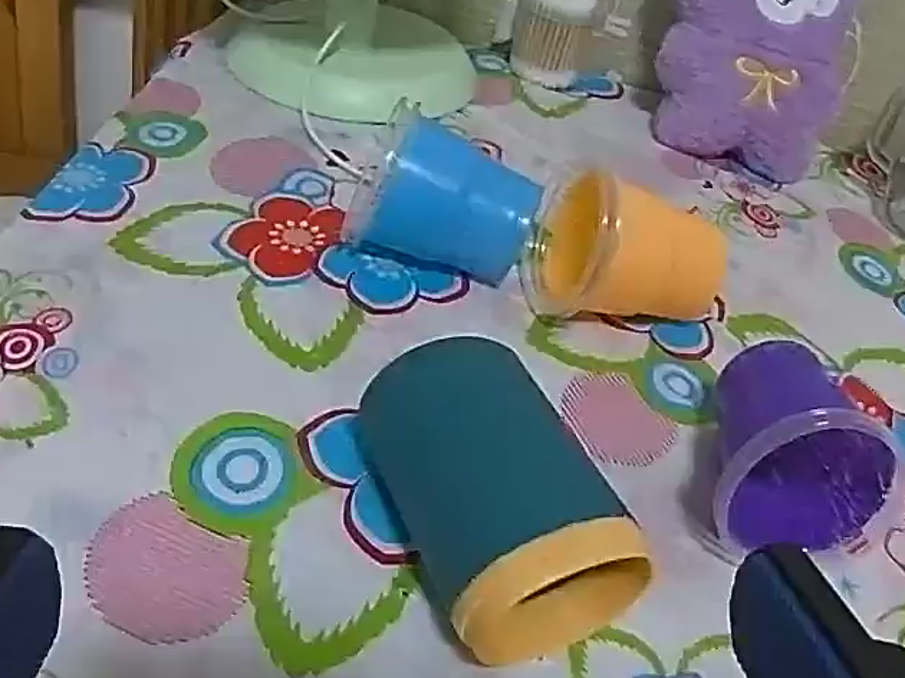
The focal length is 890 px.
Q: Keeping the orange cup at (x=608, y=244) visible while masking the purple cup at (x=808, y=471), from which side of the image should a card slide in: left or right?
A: right
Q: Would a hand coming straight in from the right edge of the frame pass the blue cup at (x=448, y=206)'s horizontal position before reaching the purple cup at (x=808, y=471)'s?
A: no
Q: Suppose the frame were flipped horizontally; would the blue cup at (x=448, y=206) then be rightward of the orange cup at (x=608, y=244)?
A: yes
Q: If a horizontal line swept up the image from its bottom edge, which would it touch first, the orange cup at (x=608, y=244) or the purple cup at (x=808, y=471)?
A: the purple cup
